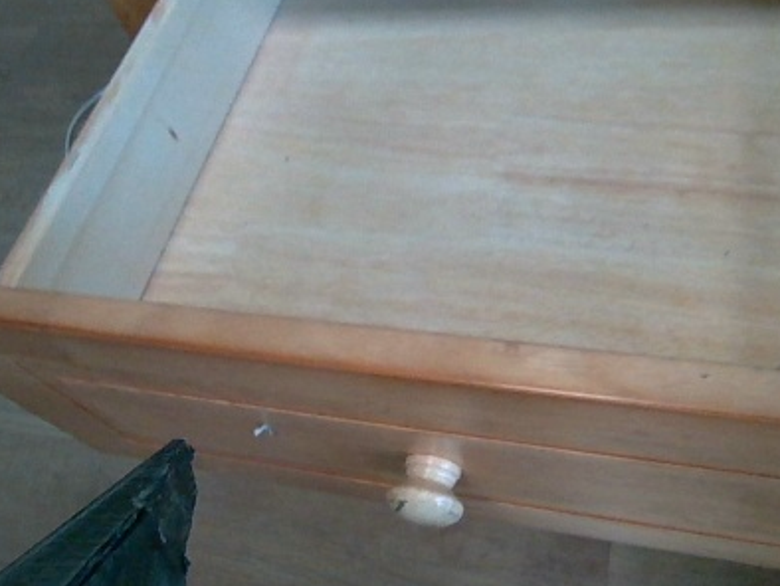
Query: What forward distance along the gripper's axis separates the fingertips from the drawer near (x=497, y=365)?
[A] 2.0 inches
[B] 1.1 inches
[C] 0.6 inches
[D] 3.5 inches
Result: D
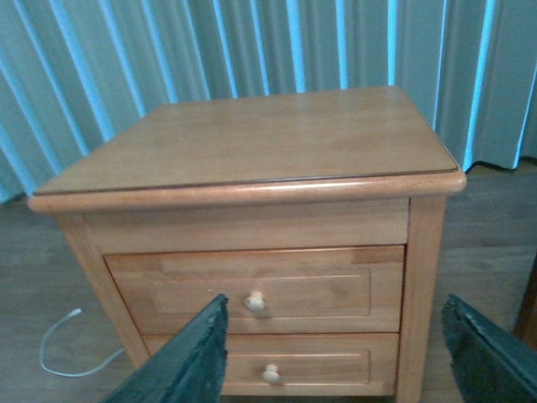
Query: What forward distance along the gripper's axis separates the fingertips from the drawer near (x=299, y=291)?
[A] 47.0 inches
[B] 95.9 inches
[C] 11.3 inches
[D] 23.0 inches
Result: C
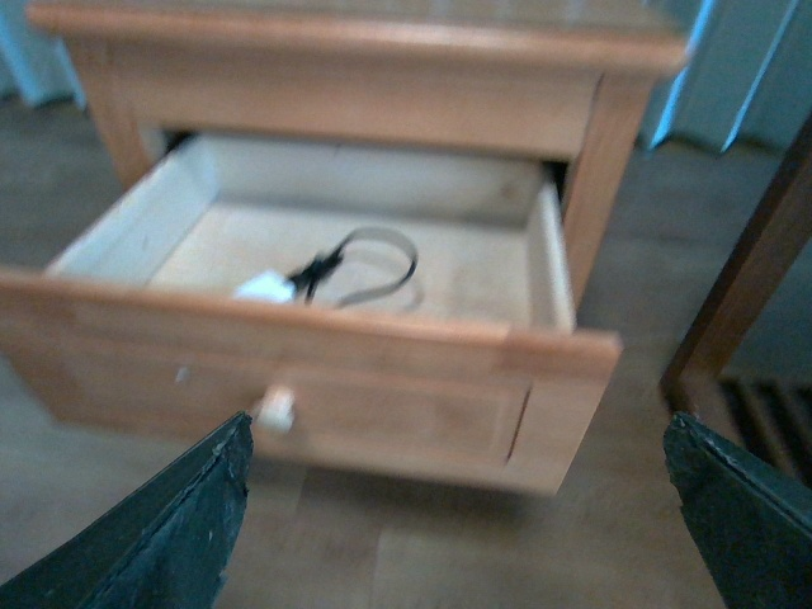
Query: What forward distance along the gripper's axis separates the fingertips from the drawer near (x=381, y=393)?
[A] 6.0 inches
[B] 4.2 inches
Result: A
